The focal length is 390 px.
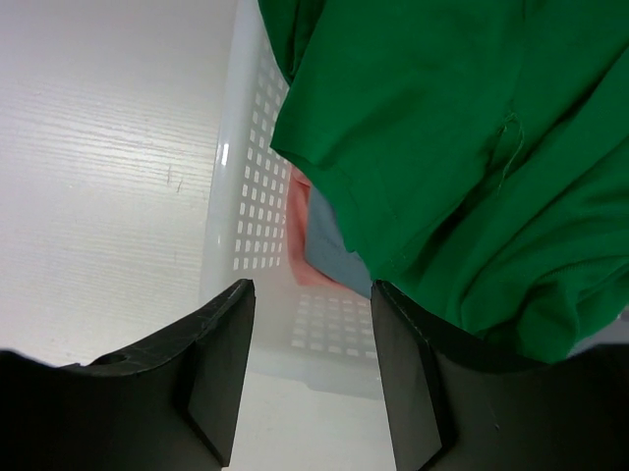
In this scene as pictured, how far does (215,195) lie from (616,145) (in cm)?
16.7

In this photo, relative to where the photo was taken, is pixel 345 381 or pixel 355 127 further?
pixel 355 127

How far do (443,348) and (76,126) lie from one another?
0.332 m

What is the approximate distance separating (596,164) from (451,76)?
8.8 centimetres

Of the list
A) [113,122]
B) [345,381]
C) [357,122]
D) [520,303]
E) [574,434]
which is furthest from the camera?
[113,122]

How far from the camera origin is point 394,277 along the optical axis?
0.172 metres

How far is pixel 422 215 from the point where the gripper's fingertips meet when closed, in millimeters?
53

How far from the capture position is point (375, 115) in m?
0.216

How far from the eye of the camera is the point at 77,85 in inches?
12.08

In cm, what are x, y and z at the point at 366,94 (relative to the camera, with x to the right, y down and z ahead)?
(3.1, -7.8, 21.7)

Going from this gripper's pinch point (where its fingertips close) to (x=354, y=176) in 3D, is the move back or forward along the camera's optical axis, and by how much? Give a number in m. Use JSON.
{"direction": "forward", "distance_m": 0.077}

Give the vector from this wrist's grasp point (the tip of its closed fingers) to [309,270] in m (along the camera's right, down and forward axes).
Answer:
(-0.001, 0.005, 0.122)

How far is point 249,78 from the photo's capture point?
20.4 centimetres

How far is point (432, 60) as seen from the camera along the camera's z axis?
0.195 meters

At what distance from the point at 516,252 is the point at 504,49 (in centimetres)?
9.5

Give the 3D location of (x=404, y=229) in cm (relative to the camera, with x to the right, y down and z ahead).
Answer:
(3.9, -0.2, 16.2)

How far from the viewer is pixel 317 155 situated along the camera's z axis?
0.781 ft

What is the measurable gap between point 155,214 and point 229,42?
14.9cm

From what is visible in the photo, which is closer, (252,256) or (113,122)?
(252,256)

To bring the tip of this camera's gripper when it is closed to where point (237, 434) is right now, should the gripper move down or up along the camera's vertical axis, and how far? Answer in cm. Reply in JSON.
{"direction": "down", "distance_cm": 13.7}

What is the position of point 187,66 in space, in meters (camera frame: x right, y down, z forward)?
(-0.099, -0.134, 0.306)

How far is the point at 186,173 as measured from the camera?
30.5cm

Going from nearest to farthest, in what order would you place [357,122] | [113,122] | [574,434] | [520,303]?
[574,434] → [520,303] → [357,122] → [113,122]

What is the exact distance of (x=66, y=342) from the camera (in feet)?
0.996

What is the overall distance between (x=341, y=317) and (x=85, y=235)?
0.698 feet

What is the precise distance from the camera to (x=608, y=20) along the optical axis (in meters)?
0.132
